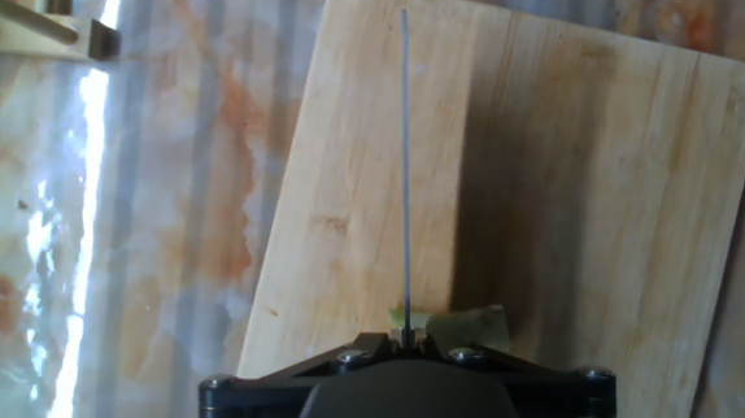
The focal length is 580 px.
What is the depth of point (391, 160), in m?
0.306
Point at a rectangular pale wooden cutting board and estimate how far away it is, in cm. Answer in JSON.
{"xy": [584, 126], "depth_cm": 30.8}
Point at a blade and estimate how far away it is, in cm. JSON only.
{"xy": [405, 35], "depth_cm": 30.5}
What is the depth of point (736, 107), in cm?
30.8
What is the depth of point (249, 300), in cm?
32.4
